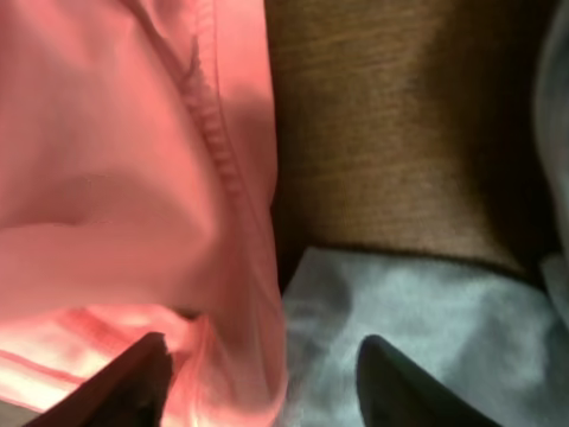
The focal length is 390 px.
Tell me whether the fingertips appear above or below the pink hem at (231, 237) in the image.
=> The fingertips appear below the pink hem at (231, 237) in the image.
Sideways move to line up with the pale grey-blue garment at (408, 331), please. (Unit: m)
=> 0.041 m right, more or less.
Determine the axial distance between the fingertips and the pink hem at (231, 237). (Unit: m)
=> Close to 0.023 m.
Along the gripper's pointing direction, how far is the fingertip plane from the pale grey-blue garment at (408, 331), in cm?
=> Around 1.2 cm forward.
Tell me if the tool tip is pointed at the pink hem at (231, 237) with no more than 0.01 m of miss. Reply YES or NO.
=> NO.
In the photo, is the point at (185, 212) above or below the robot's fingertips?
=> In the photo, the point at (185, 212) is above the robot's fingertips.
